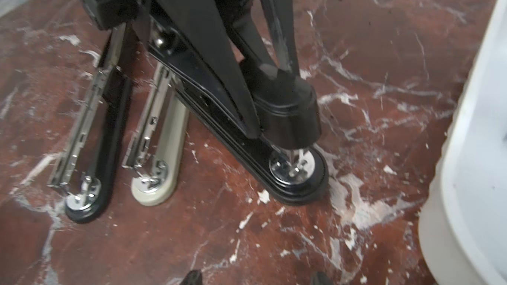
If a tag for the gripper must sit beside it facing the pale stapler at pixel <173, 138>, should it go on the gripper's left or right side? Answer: Left.
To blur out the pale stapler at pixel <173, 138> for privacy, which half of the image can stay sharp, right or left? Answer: Right.
